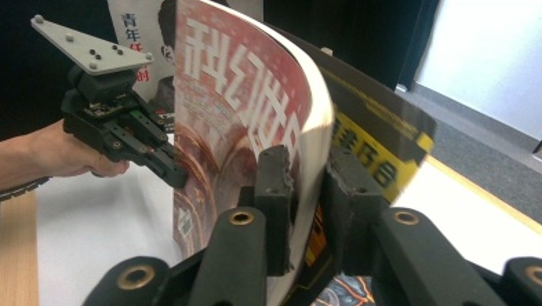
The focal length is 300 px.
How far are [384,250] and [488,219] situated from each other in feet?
1.304

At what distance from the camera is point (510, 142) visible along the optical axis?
152.1 centimetres

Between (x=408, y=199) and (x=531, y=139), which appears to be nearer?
(x=408, y=199)

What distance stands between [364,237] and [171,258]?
0.989ft

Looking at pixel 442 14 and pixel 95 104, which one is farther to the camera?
pixel 442 14

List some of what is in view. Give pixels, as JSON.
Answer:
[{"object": "magazine", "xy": [228, 105]}]

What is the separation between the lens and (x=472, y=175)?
135.2cm

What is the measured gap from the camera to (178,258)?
327mm

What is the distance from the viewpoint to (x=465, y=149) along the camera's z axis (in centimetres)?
149.6

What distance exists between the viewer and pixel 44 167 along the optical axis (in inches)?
12.33

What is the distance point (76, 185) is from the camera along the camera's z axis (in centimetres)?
41.6

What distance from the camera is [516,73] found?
1.407 m

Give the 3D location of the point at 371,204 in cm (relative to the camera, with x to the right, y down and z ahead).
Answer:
(2.4, 1.2, 7.1)

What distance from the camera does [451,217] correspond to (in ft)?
1.214

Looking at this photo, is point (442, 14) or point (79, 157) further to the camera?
point (442, 14)

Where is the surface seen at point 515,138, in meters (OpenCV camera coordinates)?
(1.257, -0.074, 1.501)

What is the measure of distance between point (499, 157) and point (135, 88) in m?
1.667

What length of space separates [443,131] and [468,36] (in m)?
0.505
